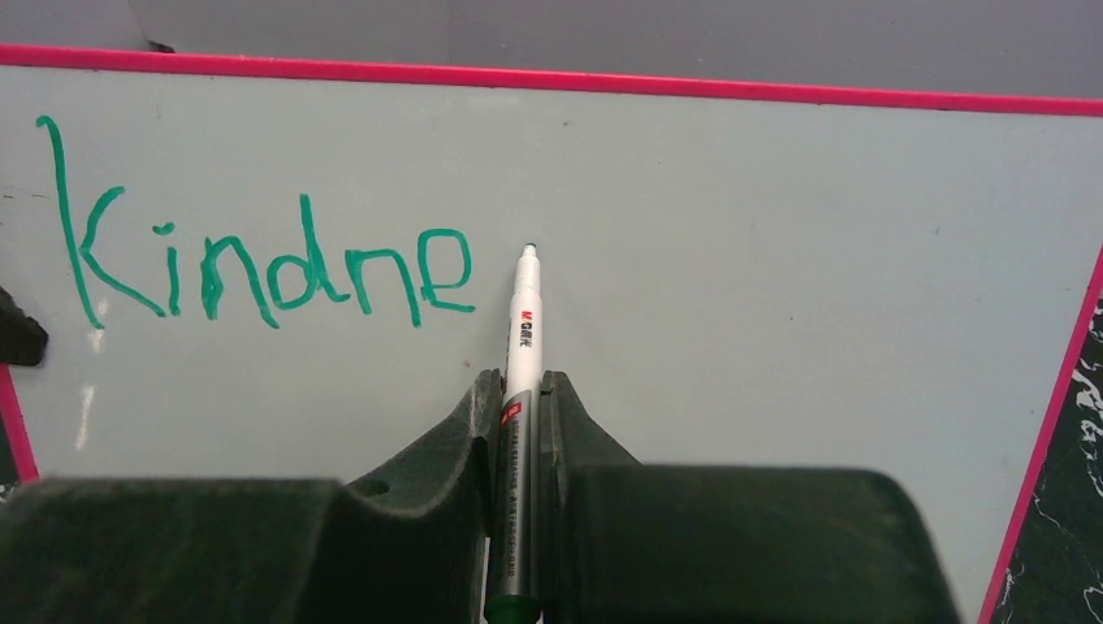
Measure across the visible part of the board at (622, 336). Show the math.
Actual size ≈ 39.4 cm
Edges: (20, 305), (1062, 360)
Size in pixels = √((1062 − 20)² + (360 − 305)²) = 1043 px
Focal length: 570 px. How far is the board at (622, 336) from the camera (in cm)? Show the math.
Distance = focal length × actual size ÷ size in pixels = 570 × 39.4 ÷ 1043 = 21.5 cm
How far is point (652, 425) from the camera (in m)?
0.22
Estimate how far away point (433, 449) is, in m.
0.09
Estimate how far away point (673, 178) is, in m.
0.19
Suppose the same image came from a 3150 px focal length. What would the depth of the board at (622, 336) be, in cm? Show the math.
Distance = focal length × actual size ÷ size in pixels = 3150 × 39.4 ÷ 1043 = 119.0 cm
